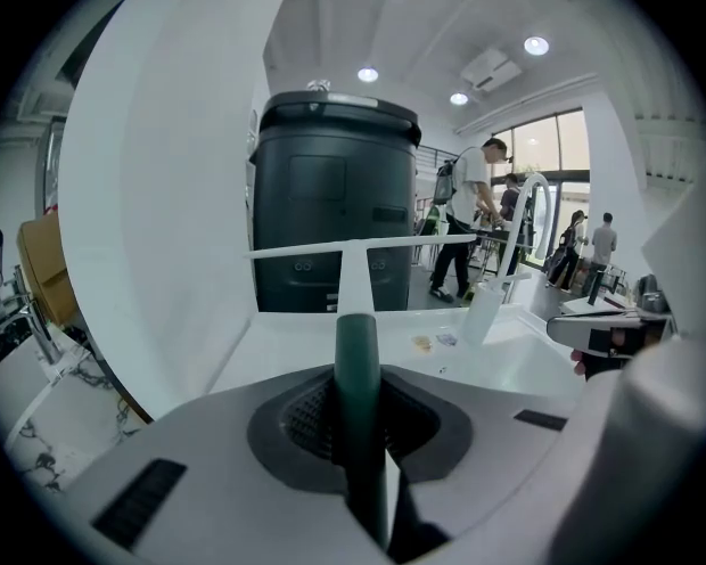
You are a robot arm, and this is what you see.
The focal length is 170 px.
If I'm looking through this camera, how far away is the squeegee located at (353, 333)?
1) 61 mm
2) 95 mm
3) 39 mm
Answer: 2
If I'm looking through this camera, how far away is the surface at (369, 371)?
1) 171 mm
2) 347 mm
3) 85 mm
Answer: 3
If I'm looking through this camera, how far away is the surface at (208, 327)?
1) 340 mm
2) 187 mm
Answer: 2
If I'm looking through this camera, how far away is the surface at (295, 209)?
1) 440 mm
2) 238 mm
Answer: 1
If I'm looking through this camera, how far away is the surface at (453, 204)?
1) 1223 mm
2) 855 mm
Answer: 1
